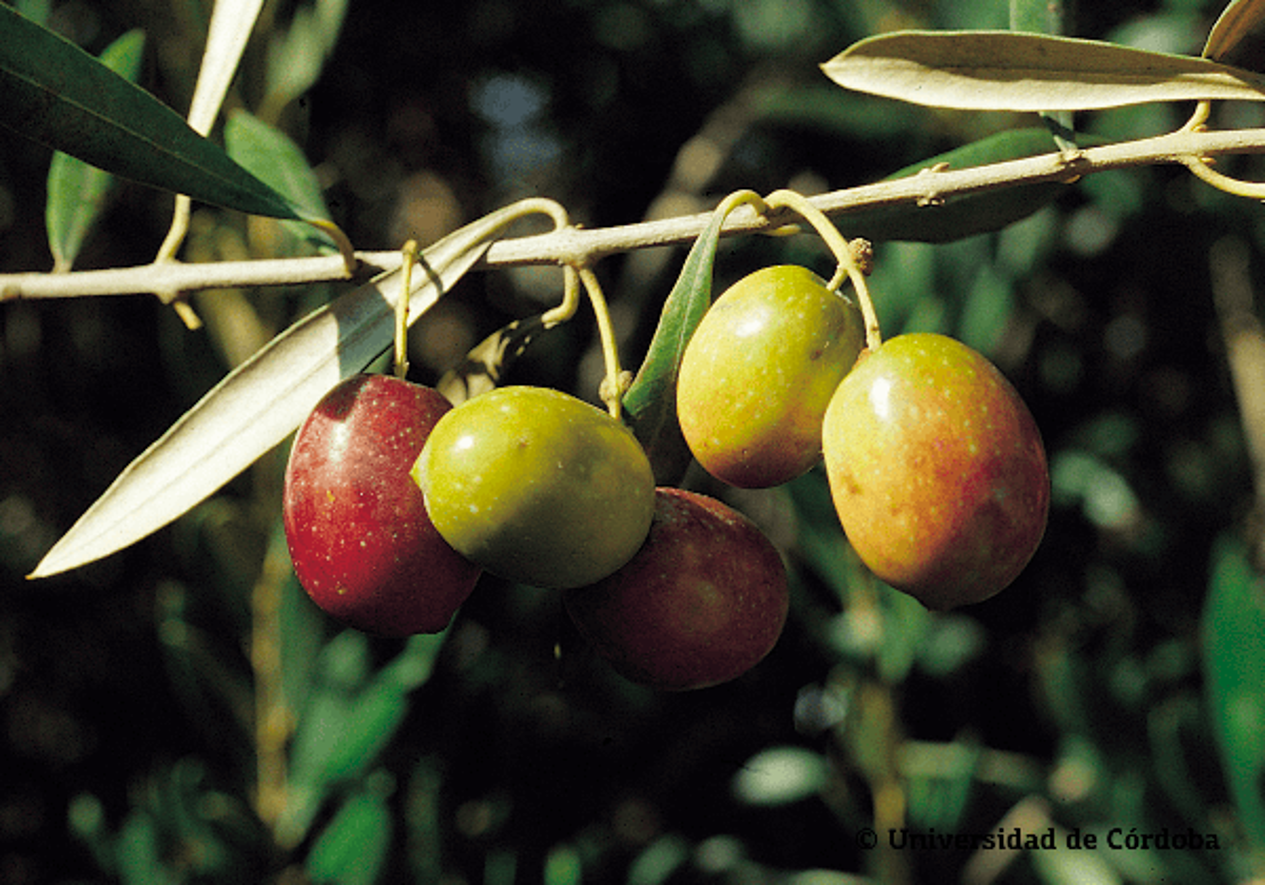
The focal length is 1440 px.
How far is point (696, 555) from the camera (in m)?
0.134
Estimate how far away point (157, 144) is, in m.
0.136
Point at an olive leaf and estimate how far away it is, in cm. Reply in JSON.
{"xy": [262, 403], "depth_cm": 14.3}
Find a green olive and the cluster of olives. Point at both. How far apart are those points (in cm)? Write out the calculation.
Green olive: pixel (536, 487), depth ≈ 12.3 cm
Cluster of olives: pixel (671, 544), depth ≈ 13.4 cm
Gap in the image plane ≈ 1.3 cm
Depth gap = 13.4 − 12.3 = 1.1 cm
Straight-line distance = √(gap in the image plane² + depth gap²) = √(1.3² + 1.1²) = 1.7 cm
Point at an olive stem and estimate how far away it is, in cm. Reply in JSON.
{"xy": [840, 256], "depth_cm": 13.0}
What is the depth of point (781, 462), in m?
0.131
